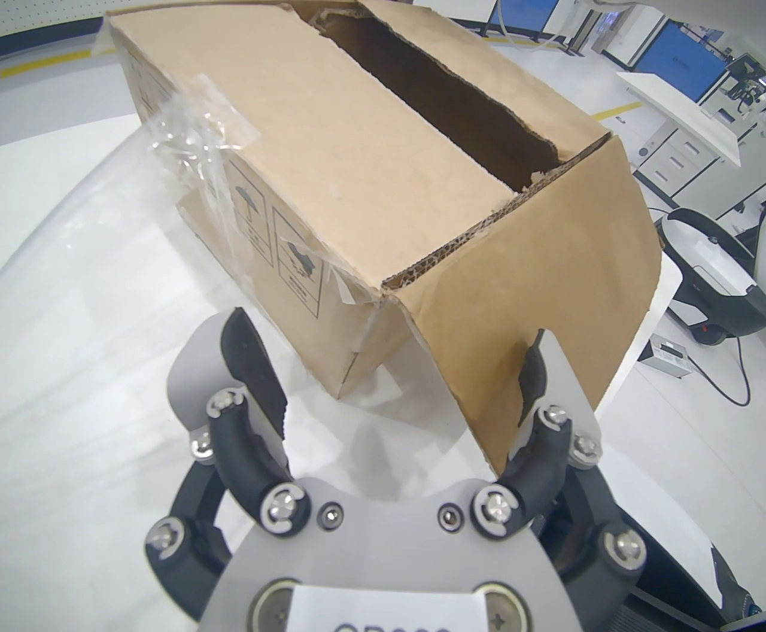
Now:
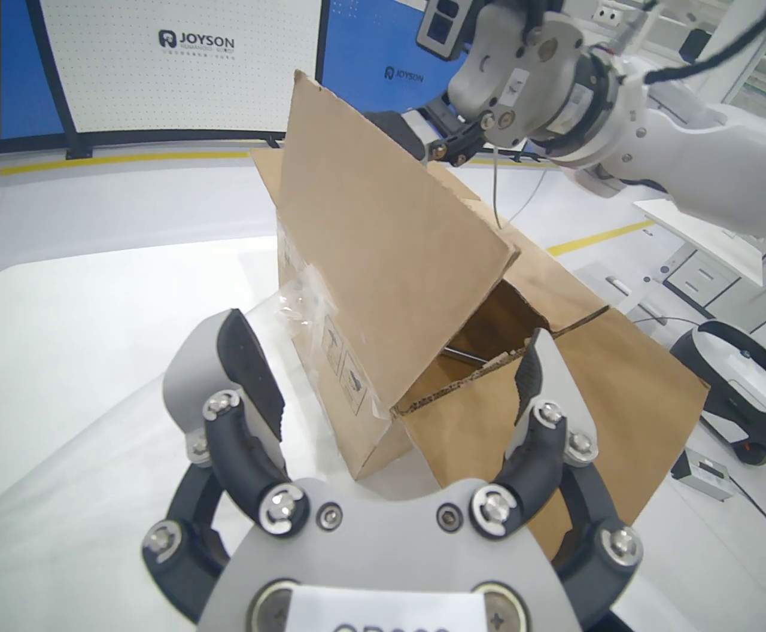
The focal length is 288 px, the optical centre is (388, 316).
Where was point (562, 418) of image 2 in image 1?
on the gripper
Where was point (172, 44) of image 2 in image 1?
out of view
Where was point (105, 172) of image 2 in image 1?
out of view
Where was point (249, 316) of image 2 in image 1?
[149, 212]
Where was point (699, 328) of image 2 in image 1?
[668, 216]
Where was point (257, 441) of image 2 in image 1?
on the gripper
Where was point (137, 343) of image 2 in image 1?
out of view
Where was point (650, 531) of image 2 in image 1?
[616, 408]
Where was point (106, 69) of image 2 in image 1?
out of view
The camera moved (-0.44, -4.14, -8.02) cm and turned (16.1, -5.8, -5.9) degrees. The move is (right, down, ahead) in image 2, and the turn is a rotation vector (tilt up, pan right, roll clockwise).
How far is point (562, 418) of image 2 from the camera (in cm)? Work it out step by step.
Match in image 1: it moves with the camera, so can't triangulate
Depth by eye ≈ 8.3 cm
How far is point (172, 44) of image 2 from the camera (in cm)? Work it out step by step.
Match in image 1: out of view, so can't triangulate
Depth by eye ≈ 139.9 cm
